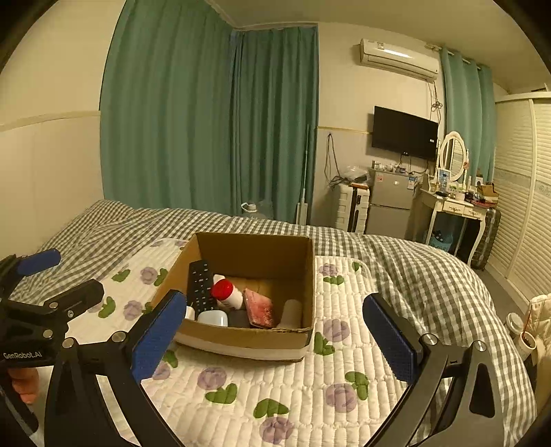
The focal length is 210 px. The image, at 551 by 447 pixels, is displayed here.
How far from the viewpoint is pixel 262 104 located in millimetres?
2028

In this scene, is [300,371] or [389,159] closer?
[300,371]

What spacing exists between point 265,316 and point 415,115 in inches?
93.63

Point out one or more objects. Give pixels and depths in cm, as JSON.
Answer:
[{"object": "white case", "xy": [214, 318], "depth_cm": 28.8}, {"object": "black remote", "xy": [200, 286], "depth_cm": 33.7}, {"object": "red cap", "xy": [226, 292], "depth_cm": 31.7}, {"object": "pale tube", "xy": [291, 311], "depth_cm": 33.4}, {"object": "open cardboard box", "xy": [248, 335], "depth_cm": 23.4}, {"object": "reddish packet", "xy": [260, 308], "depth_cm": 33.3}]

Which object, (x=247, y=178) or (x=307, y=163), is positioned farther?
(x=247, y=178)

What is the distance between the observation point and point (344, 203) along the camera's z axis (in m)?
1.730

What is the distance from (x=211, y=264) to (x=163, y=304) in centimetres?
35.9

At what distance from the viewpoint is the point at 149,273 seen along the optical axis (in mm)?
399

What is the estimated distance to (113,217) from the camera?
2.157ft

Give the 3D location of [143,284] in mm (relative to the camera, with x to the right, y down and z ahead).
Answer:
(-275, 111, 374)

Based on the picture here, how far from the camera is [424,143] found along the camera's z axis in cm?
164.0

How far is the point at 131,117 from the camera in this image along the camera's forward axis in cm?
88.4

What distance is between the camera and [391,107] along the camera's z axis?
65.46 inches

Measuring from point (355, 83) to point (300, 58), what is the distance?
2.142 ft

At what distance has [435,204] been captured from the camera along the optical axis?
4.827ft

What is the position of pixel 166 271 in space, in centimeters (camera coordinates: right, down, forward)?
(-24.4, 9.0, 42.6)

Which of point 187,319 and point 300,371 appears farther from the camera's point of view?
point 300,371

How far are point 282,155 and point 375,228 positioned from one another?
3.942ft
